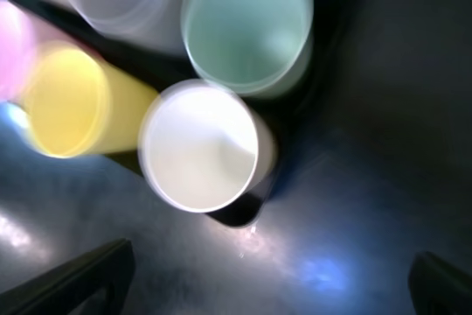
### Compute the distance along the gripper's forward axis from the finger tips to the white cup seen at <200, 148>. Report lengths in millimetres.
117mm or so.

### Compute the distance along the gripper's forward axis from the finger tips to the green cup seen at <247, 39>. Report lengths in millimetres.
169mm or so.

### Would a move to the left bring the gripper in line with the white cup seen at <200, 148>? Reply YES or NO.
YES

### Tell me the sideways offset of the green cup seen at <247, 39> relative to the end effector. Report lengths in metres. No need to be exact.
0.02m to the left, approximately.

